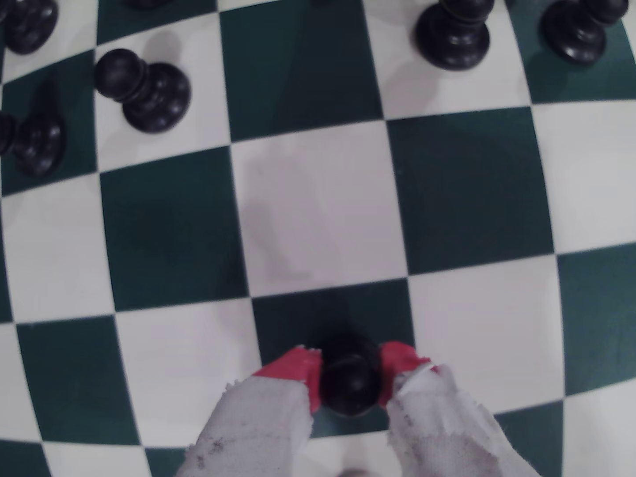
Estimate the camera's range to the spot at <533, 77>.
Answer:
0.122 m
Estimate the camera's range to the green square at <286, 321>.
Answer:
0.127 m
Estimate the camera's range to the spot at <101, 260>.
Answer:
0.132 m
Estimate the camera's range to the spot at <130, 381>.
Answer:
0.131 m
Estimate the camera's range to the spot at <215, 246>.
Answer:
0.129 m
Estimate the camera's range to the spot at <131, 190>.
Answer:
0.132 m
